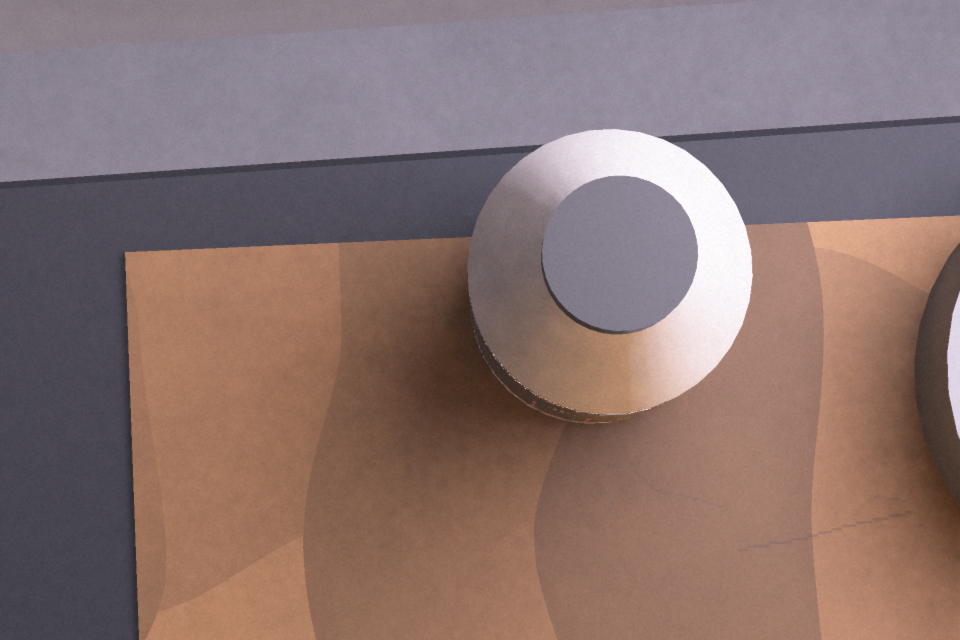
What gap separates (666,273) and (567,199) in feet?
0.08

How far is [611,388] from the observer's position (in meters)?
0.56

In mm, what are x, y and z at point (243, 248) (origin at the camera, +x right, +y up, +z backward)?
(-58, 18, -668)

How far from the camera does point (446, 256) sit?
668 millimetres

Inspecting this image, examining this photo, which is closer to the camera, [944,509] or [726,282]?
[726,282]

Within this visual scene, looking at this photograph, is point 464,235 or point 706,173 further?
point 464,235

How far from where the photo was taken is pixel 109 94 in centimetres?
158.2

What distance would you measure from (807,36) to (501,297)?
1.06 meters

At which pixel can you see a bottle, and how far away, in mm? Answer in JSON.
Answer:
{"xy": [607, 275], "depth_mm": 523}

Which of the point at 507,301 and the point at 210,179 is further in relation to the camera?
the point at 210,179

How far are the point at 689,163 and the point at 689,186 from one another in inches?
0.40

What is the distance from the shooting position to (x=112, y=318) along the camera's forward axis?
67.0 centimetres

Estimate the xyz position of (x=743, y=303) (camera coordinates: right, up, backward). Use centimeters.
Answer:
(5.5, 0.3, -56.4)

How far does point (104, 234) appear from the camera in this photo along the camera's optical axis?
0.67 m

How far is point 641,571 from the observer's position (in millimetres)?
663

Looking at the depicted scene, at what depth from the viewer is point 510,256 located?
0.55 metres

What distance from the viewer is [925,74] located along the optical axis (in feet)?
5.19

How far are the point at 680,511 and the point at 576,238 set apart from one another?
15.7cm
